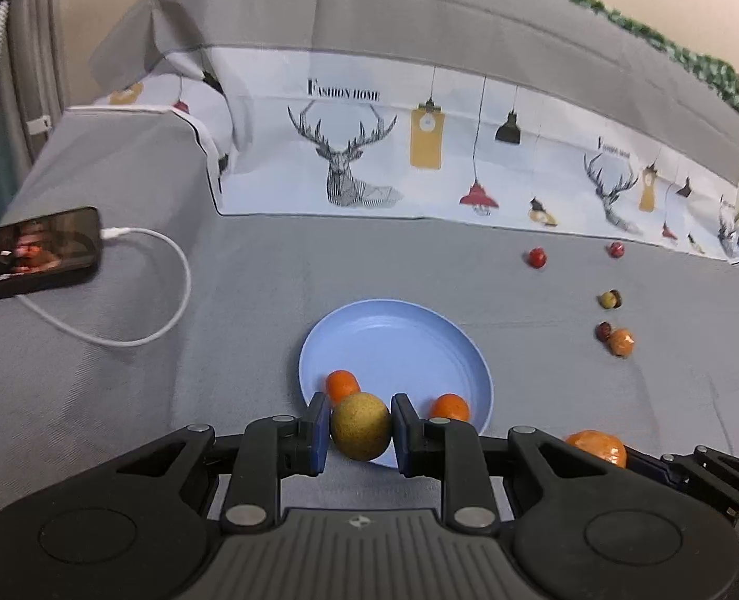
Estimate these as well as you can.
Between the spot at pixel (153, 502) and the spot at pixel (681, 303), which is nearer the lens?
Between the spot at pixel (681, 303) and the spot at pixel (153, 502), the one closer to the camera is the spot at pixel (153, 502).
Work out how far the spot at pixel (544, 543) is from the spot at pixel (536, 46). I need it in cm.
In the real scene, the spot at pixel (544, 543) and the spot at pixel (536, 46) are separated by 78.9 centimetres, point to point.
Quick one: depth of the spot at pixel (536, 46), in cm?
The z-distance from the camera to the spot at pixel (536, 46) is 56.9 centimetres.
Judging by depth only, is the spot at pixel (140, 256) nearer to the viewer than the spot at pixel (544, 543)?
no
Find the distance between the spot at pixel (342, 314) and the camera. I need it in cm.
The spot at pixel (342, 314) has a depth from the camera of 41.3 centimetres.
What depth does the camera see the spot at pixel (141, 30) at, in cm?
The spot at pixel (141, 30) is at a depth of 46.2 centimetres.
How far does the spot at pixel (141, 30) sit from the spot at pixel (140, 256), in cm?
The 3D distance between the spot at pixel (140, 256) and the spot at pixel (141, 30) comes to 52.1 centimetres.
